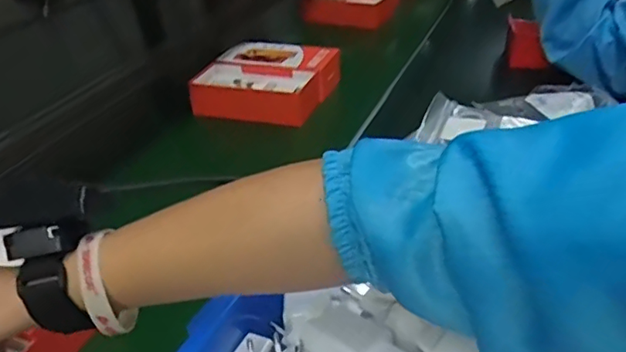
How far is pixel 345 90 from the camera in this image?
1351 mm

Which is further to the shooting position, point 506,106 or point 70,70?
point 70,70

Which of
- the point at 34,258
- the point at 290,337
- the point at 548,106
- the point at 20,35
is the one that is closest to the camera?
the point at 34,258

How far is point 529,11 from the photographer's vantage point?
3.012 feet

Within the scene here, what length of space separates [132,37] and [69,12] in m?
0.189

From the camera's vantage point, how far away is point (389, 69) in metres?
1.206

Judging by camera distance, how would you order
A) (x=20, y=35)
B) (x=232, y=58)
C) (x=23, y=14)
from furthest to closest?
(x=23, y=14)
(x=20, y=35)
(x=232, y=58)

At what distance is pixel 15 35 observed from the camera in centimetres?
103.7

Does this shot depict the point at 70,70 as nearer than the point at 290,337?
No

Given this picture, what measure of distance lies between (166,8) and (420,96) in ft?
2.790

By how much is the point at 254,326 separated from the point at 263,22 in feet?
4.176

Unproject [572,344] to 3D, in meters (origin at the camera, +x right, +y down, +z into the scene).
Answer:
(0.110, 0.071, 0.241)

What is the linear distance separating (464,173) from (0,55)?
1.022 metres

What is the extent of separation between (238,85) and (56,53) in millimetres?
445

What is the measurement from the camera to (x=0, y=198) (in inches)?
12.65

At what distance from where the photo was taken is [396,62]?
118.2 centimetres

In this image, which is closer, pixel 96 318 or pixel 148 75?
pixel 96 318

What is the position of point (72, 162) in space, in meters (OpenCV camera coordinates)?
(-0.412, -0.023, 0.973)

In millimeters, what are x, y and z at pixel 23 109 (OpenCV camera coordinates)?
(-529, -122, 1040)

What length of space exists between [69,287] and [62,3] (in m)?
1.555

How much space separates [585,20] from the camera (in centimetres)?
78.4

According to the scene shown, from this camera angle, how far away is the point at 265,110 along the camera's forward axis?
0.810 meters

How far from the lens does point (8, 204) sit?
31.7 cm
